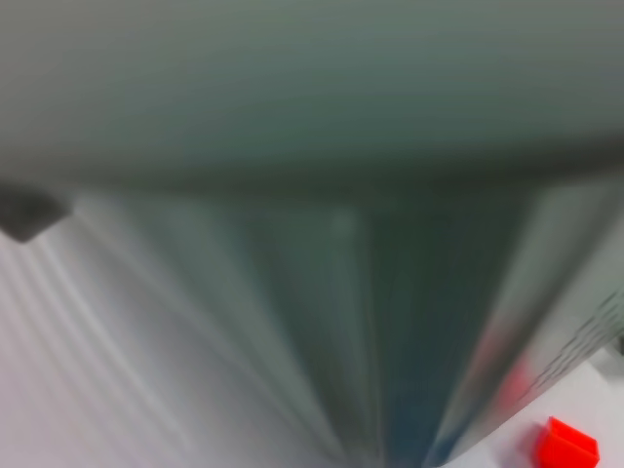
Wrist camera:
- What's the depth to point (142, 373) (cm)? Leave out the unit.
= 22.1
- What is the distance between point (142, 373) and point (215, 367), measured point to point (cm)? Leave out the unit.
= 2.7
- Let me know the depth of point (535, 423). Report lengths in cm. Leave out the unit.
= 19.8
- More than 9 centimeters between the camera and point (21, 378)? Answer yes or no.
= Yes
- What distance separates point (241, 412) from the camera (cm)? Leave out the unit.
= 21.0
